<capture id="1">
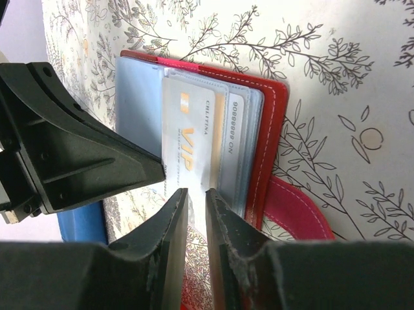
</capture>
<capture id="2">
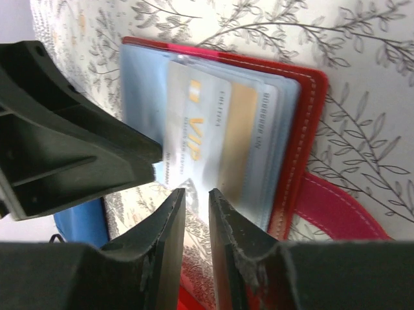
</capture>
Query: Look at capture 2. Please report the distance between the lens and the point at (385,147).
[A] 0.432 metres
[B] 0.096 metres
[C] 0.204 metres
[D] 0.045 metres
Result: B
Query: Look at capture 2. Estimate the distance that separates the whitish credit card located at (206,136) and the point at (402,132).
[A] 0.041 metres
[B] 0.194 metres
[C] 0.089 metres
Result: C
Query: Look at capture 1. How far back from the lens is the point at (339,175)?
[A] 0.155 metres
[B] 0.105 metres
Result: B
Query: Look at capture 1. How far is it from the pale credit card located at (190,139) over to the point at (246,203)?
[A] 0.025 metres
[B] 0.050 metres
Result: B
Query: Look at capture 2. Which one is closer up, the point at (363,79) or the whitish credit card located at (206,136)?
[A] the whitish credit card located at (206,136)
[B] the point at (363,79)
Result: B
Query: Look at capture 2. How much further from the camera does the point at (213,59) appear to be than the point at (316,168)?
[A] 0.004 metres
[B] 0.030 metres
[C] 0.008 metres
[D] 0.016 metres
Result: B
